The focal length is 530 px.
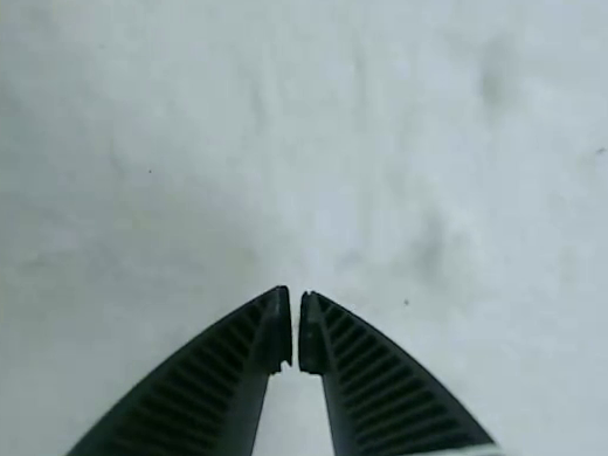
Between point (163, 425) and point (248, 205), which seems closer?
point (163, 425)

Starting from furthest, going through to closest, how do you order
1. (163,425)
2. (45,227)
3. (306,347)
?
(45,227), (306,347), (163,425)

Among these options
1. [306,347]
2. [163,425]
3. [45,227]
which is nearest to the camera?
[163,425]

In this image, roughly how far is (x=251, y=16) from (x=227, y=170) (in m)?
0.038

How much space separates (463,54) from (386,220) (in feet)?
0.152

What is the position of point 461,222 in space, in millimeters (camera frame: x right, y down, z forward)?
(42, -1, 138)

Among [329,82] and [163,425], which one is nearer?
[163,425]

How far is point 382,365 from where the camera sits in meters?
0.104

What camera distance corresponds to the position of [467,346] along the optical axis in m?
0.141

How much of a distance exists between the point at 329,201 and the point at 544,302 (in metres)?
0.065

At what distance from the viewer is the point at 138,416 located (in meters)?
0.092

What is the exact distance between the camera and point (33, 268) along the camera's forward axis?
0.141 metres

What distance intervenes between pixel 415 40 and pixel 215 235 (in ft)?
0.234

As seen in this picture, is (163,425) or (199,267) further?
(199,267)

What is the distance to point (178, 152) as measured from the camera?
0.137 metres

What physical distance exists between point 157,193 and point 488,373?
10.1 centimetres

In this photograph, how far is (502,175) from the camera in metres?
0.137

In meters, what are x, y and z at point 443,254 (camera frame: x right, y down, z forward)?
(0.037, 0.007, 0.139)

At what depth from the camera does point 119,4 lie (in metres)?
0.134

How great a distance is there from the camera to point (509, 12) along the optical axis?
0.133 m

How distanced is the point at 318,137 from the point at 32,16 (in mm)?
75

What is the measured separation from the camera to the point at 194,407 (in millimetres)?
95

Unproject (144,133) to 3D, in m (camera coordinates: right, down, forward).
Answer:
(-0.040, -0.024, 0.137)
